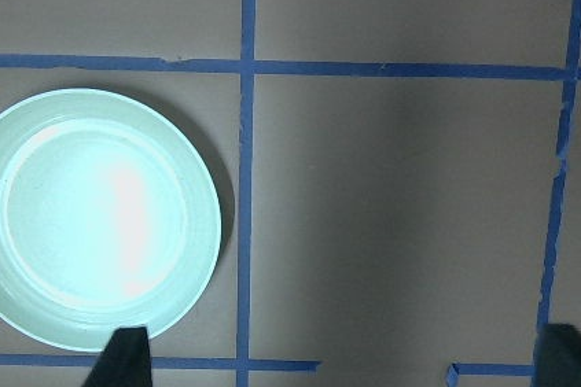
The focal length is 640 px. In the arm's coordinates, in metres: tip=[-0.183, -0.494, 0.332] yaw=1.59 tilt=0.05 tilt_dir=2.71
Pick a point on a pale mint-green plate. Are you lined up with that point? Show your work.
Pale mint-green plate: pixel (87, 207)
Going straight down, the gripper lands at: (312, 166)
Offset right in the image ≈ -0.172 m
Offset up in the image ≈ -0.028 m
Image right, in the arm's axes = (cos(yaw), sin(yaw)) = (cos(1.59), sin(1.59)) = (-0.019, 1.000)
Image up, in the arm's axes = (-sin(yaw), cos(yaw)) = (-1.000, -0.019)
Move = offset right * image right + offset up * image up = -0.172 * (-0.019, 1.000) + (-0.028) * (-1.000, -0.019) = (0.031, -0.171) m
Target = tip + move = (-0.183, -0.494) + (0.031, -0.171) = (-0.152, -0.665) m
Distance to move = sqrt(0.031^2 + (-0.171)^2) = 0.174 m
Lined up (within 0.02 m)? 0.174 >= 0.02, so no
